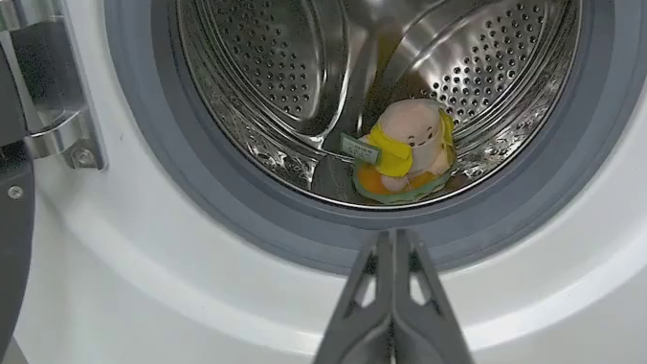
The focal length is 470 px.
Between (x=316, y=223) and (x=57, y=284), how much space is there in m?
0.211

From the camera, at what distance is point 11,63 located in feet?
1.079

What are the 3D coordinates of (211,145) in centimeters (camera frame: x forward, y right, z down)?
(39.9, -8.6, -2.8)

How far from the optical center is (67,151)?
14.36 inches

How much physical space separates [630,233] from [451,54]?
327 mm

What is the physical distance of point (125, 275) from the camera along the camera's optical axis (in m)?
0.396

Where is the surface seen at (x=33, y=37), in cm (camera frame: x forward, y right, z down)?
(32.9, -17.3, -8.6)

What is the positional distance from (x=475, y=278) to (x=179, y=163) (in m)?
0.248

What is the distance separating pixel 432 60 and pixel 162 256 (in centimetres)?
38.7

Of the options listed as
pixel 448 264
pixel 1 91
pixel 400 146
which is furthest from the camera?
pixel 400 146

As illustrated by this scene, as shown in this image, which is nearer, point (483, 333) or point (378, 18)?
point (483, 333)

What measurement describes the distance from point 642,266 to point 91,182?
1.405ft

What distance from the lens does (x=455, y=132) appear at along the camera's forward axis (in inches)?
24.16

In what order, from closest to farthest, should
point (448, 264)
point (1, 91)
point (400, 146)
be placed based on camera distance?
point (1, 91) → point (448, 264) → point (400, 146)

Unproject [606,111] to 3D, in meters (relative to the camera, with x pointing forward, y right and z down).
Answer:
(0.305, 0.194, -0.051)

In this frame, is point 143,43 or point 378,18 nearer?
point 143,43

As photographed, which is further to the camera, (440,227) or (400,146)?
(400,146)

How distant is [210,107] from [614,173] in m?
0.329

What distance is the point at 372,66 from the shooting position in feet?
1.998

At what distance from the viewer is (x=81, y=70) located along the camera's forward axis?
0.341 m

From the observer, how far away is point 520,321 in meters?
0.382

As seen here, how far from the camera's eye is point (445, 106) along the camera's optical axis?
1.993ft

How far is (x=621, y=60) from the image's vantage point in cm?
28.8
